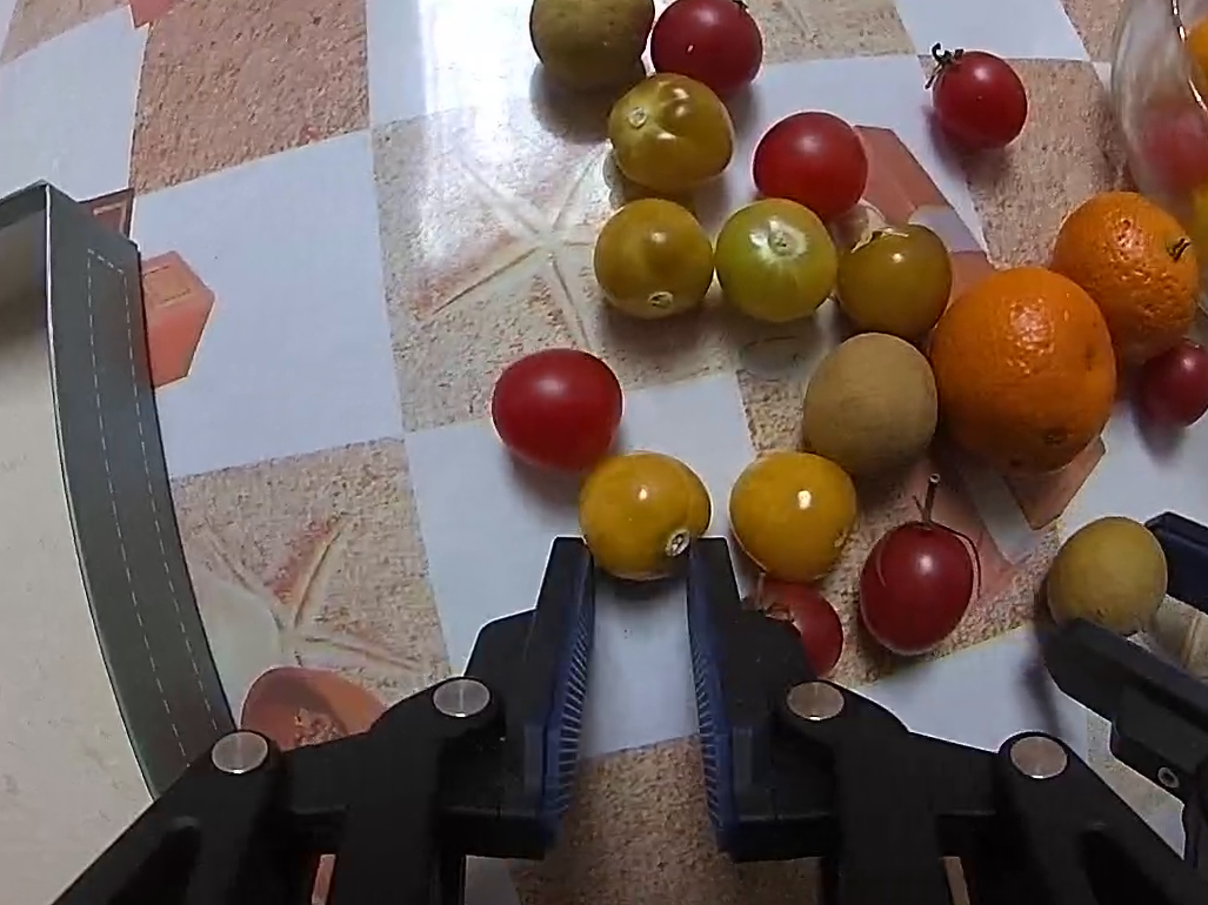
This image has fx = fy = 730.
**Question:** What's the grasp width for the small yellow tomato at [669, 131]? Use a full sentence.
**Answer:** To grasp the small yellow tomato at [669, 131], the gripper must open about 2.3cm.

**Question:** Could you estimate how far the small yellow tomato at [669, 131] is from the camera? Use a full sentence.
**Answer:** Seen from the camera, the small yellow tomato at [669, 131] lies at a depth of 12.9cm.

